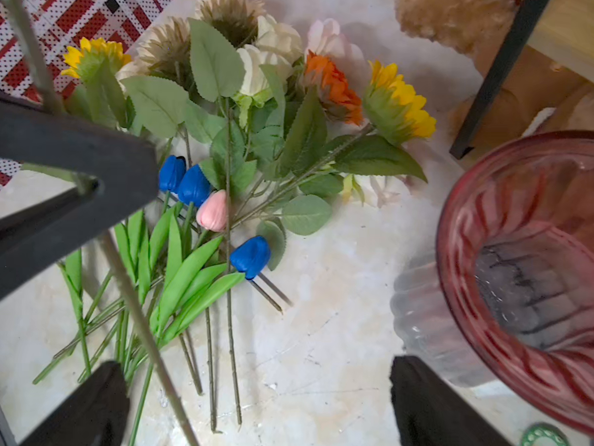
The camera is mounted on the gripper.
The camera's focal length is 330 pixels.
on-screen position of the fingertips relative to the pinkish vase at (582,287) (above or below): below
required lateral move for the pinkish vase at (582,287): right
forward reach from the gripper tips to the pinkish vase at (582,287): 5.2 centimetres
